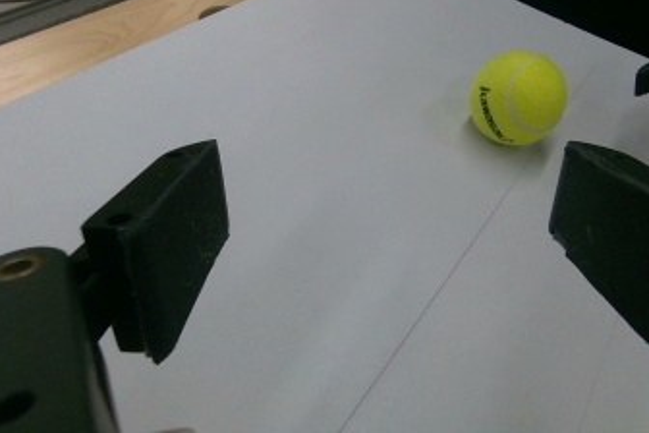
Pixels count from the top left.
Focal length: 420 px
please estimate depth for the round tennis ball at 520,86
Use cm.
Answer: 27.7cm
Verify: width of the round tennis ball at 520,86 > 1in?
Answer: yes
